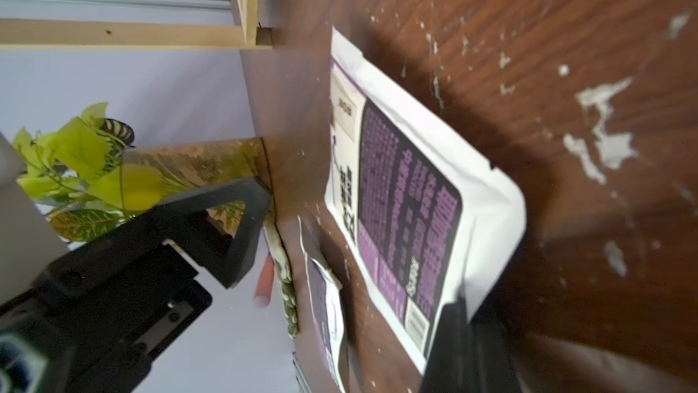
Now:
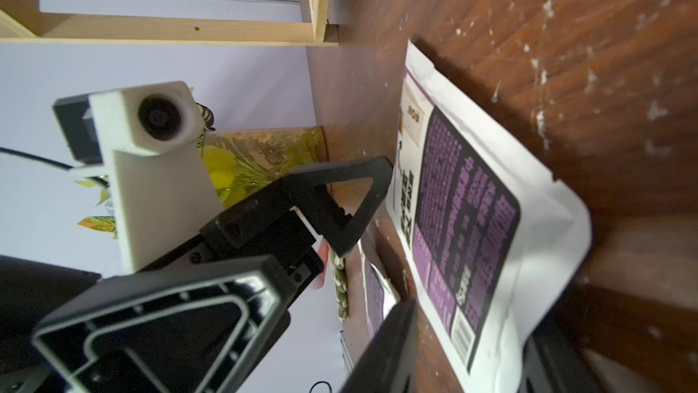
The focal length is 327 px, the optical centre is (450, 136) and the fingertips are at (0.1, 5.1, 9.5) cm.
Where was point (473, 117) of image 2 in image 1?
[403, 106]
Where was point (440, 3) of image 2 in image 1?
out of view
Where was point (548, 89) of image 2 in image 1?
[439, 57]
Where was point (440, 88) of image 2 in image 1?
[370, 78]
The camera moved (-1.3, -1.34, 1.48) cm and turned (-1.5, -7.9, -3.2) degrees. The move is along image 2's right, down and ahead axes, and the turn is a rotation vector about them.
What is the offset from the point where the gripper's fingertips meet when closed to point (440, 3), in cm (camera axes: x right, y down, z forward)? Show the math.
Match in image 1: out of view, so can't triangulate
Estimated depth ≈ 12.7 cm
Right of the camera ≈ -0.4 cm
Down from the camera ≈ -4.8 cm
From the fingertips = (right, down, depth) - fingertips = (-0.4, -4.8, 12.7) - (0.1, 5.1, 9.5) = (-0.5, -9.9, 3.2) cm
Between the fingers? no
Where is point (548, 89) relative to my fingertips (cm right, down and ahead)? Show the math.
Match in image 1: (439, 57)
Lens distortion: small
Corrected for the turn = (439, 57) rotated by (1.5, 7.9, 3.2) degrees = (489, 48)
Shift in x = 489 - 548 = -59 px
Pixels from centre = 489 - 450 = 39 px
Depth = (focal length * move right - pixels from centre * move ahead) / shift = (327 * (-1.3) - 39 * 1.48) / (-59) = (-425.1 - 57.72) / (-59) = -482.82 / (-59) = 8.2 cm
Right of the camera = (x - centre x) * depth / focal length = (548 - 450) * 8.2 / 327 = 2.5 cm
Down from the camera = (y - centre y) * depth / focal length = (89 - 136) * 8.2 / 327 = -1.2 cm
From the fingertips = (right, down, depth) - fingertips = (2.5, -1.2, 8.2) - (0.1, 5.1, 9.5) = (2.4, -6.3, -1.3) cm
Between the fingers? no
